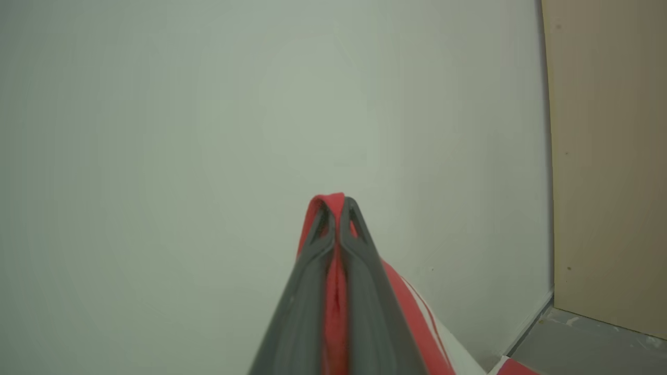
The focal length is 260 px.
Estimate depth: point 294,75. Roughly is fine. 41 cm
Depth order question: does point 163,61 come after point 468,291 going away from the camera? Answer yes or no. no
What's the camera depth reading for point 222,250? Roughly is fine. 38 cm
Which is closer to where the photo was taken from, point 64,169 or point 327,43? point 64,169
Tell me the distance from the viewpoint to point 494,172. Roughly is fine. 73 cm
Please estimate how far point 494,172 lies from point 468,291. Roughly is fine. 36 cm
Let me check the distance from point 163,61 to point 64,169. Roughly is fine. 18 cm
